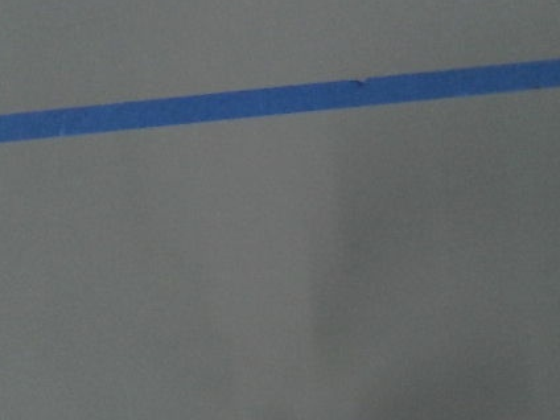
1. Any idea how far the spot at pixel (348, 97) is from the spot at pixel (425, 155) in metres? Use a full sentence.
The actual distance between the spot at pixel (348, 97) and the spot at pixel (425, 155) is close to 0.037m.
2. Any idea how far the spot at pixel (312, 408) is from the spot at pixel (192, 262) in metres? Use a full sentence.
The actual distance between the spot at pixel (312, 408) and the spot at pixel (192, 262) is close to 0.072m.
3. Any idea how far the spot at pixel (526, 358) is from the spot at pixel (165, 182) in metres? Use a full sentence.
The actual distance between the spot at pixel (526, 358) and the spot at pixel (165, 182) is close to 0.152m.
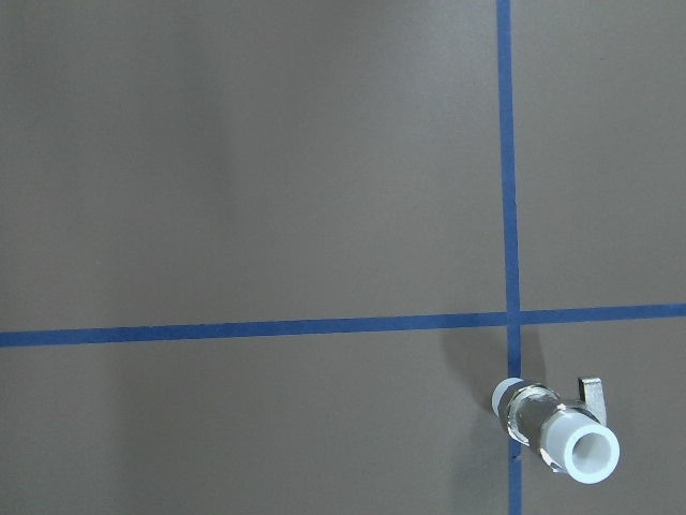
4. Any idea how far the spot at pixel (391, 285) is from the spot at pixel (263, 341) in metres? Use a full sentence.
The actual distance between the spot at pixel (391, 285) and the spot at pixel (263, 341) is close to 0.100m.
5. Any idea how far the spot at pixel (422, 75) is from the spot at pixel (630, 88) in metres? Use a full sentence.
The actual distance between the spot at pixel (422, 75) and the spot at pixel (630, 88) is close to 0.160m.
6. Any idea how far the spot at pixel (595, 147) is from the spot at pixel (64, 79) in metres? Use a full sentence.
The actual distance between the spot at pixel (595, 147) and the spot at pixel (64, 79) is close to 0.382m.
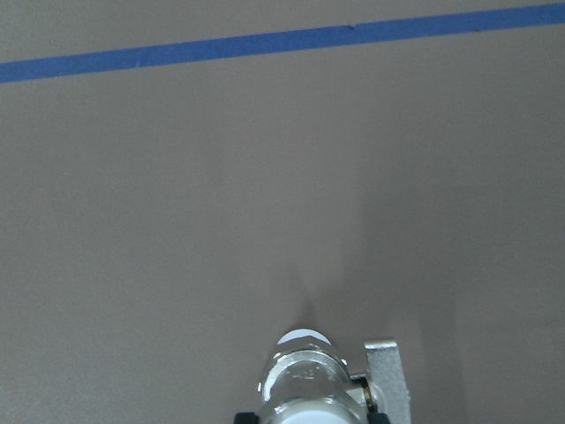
7. Any idea how far the spot at pixel (531, 257) is from the spot at pixel (60, 288) in metres? Use a full sentence.
The actual distance between the spot at pixel (531, 257) and the spot at pixel (60, 288) is close to 0.255m.
8. Any idea how far the spot at pixel (290, 136) is from the spot at pixel (39, 93) in metres? Use a full sentence.
The actual distance between the spot at pixel (290, 136) and the spot at pixel (39, 93) is close to 0.135m.
9. Any idea how far the spot at pixel (457, 124) is from the spot at pixel (468, 343) in metres? Use a full sentence.
The actual distance between the spot at pixel (457, 124) and the spot at pixel (468, 343) is close to 0.119m.
